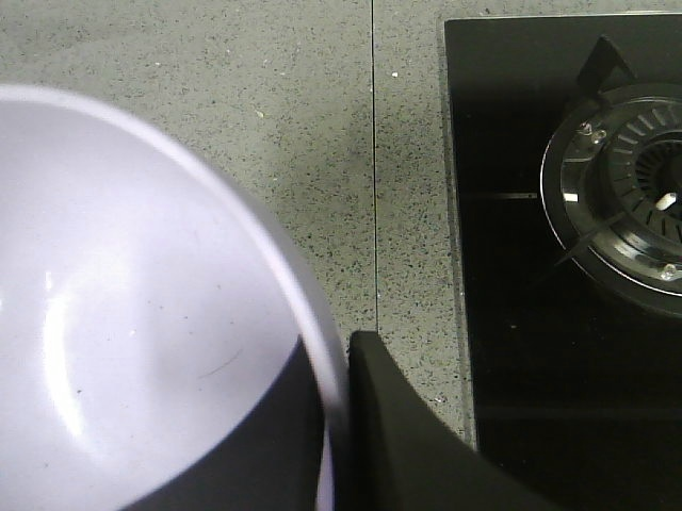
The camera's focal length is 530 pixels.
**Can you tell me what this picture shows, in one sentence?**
A close-up view from above shows a white, rounded dish on the left with dark gripper-like tips at its rim, over a grey speckled counter beside a black cooktop with a round metal burner.

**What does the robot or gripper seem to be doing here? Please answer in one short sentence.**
It seems to be holding or moving a white, rounded dish over a speckled countertop.

**please estimate depth for the bowl @ (128, 318)
Report lengths in centimeters. Answer in JSON.**
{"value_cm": 15.5}

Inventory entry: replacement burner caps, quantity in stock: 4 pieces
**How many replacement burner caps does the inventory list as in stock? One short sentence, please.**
The inventory lists 4 pieces in stock.

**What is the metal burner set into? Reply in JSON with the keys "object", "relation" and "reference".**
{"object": "metal burner", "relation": "in", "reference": "black cooktop"}

